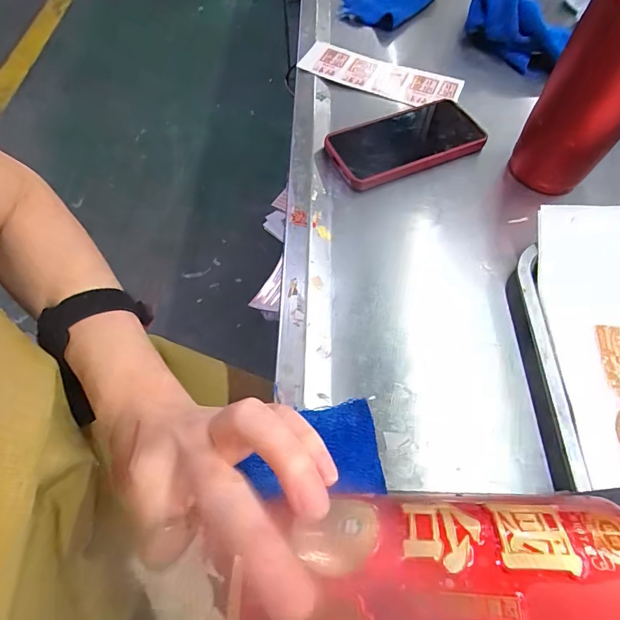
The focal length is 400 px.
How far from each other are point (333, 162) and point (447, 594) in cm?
38.5

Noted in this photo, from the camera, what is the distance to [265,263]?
1.235 m

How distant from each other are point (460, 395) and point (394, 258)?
0.450ft

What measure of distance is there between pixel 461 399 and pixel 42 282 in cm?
33.5

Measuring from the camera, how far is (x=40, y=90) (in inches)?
63.05

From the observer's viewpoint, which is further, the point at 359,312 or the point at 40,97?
the point at 40,97

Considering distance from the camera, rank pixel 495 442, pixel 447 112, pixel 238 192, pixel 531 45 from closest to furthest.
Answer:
pixel 495 442 → pixel 447 112 → pixel 531 45 → pixel 238 192

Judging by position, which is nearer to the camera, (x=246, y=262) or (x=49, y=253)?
(x=49, y=253)

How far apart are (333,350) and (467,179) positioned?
0.252 metres

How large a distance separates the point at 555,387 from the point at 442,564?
19.8 centimetres

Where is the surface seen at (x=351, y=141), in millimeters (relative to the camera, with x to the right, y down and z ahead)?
(45, -182, 434)

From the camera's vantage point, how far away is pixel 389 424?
0.303 m

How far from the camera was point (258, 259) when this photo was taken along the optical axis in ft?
4.077

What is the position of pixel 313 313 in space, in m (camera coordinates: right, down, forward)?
(0.003, 0.003, 0.344)

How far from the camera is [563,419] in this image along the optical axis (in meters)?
0.287

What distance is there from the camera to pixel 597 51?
0.328m

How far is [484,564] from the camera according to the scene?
15.1cm

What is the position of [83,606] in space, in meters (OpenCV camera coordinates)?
(-0.141, 0.184, 0.250)

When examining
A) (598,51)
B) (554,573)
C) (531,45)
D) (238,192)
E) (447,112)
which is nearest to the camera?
(554,573)

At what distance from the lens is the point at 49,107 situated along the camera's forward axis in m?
1.608

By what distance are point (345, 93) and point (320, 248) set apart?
9.88 inches

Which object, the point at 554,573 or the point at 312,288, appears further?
the point at 312,288

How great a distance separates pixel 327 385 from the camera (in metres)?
0.321
